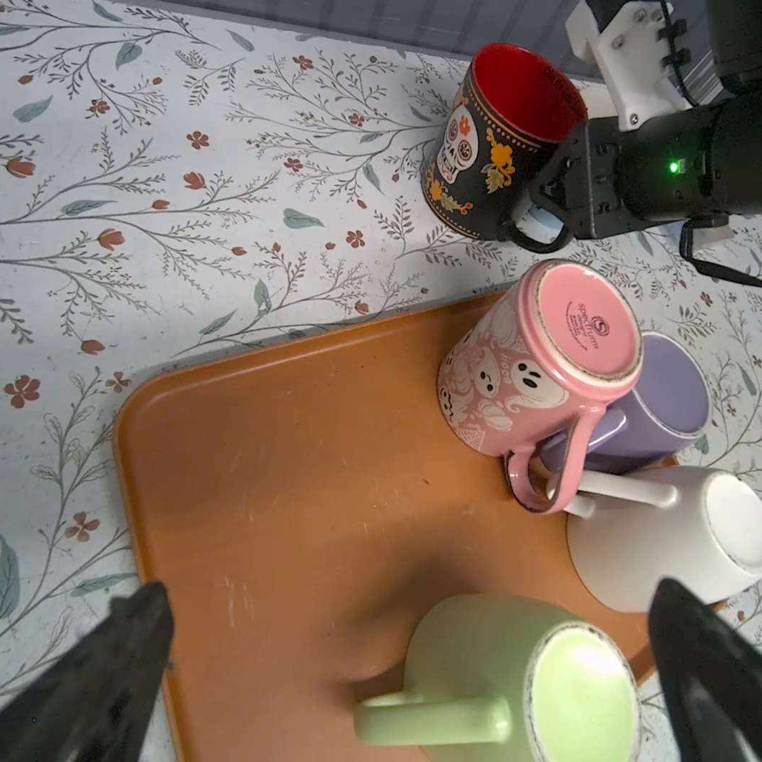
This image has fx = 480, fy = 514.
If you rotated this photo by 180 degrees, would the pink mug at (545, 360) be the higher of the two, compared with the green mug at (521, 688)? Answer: no
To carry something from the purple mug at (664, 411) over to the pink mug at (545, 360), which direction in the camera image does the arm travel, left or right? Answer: left
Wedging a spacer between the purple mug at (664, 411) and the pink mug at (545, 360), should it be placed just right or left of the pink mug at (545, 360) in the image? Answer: right
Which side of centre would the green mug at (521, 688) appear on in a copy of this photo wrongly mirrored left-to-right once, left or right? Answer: left
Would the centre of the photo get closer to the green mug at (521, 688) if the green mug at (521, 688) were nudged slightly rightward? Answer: no
